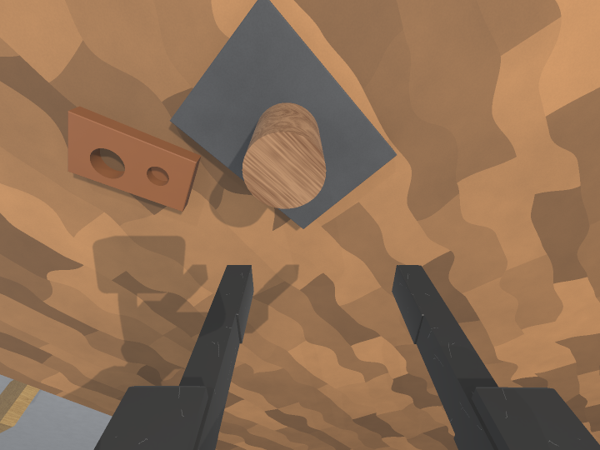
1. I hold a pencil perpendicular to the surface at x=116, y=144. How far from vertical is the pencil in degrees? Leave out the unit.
0
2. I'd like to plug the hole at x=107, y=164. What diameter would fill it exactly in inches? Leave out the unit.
0.8
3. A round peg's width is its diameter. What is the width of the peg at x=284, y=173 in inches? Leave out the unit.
1.5
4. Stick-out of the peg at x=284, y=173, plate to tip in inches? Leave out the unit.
2.0
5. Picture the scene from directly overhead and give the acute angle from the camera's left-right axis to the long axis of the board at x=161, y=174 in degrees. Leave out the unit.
25
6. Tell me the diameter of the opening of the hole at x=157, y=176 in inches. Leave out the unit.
0.5
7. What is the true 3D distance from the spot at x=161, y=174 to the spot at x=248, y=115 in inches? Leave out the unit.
3.0
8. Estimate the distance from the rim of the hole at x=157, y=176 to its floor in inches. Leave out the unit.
0.3
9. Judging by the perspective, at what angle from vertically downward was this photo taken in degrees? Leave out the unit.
36
